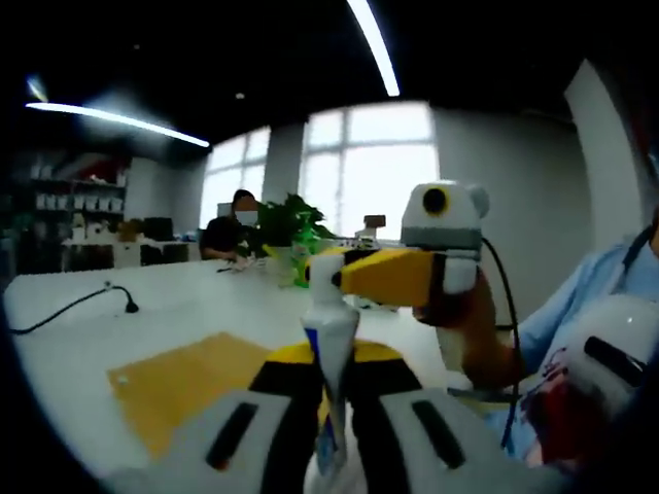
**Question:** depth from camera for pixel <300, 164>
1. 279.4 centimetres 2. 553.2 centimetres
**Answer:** 1

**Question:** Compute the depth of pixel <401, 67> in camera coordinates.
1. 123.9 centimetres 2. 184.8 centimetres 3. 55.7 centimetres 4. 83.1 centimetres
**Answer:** 2

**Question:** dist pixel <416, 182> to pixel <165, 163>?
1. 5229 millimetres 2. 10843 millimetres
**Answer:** 1

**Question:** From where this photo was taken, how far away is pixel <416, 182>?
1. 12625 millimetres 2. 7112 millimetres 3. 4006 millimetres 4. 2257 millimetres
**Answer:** 4

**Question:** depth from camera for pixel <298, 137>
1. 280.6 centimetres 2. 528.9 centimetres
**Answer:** 1

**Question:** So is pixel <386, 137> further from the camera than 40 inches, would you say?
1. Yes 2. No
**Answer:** 1

